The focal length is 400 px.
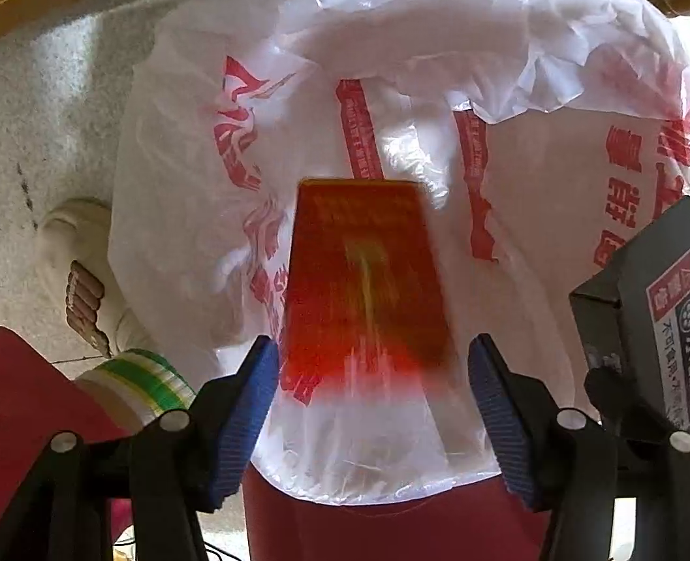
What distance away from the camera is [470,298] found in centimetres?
28.0

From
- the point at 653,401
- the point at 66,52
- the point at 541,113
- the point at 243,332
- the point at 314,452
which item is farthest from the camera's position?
the point at 66,52

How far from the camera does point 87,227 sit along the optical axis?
0.28m

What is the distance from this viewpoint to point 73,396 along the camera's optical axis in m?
0.17

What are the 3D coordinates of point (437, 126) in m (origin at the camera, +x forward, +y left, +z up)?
(0.280, -0.069, 0.115)

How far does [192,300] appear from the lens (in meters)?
0.12

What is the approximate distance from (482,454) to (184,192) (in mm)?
174

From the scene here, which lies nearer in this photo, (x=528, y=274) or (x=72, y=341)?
(x=528, y=274)

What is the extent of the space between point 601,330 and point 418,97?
0.23 metres

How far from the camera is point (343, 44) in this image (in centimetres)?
14.2

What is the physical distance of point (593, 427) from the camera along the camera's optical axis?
69mm

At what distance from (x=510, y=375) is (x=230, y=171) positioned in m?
0.11

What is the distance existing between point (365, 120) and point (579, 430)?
10.48 inches

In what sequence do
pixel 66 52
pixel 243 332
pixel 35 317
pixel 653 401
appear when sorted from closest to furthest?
pixel 653 401
pixel 243 332
pixel 66 52
pixel 35 317

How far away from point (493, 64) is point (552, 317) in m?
0.16

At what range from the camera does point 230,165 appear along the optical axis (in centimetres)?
13.4

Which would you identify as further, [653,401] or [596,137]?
[596,137]

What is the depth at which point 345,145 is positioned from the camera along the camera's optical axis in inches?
11.41

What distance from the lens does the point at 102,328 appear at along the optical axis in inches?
10.36

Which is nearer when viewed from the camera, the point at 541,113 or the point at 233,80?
the point at 233,80

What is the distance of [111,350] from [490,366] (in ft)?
0.91

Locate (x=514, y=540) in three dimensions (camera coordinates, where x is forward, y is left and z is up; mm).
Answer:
(211, -109, -179)

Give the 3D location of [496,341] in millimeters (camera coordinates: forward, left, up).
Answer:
(242, -96, -41)
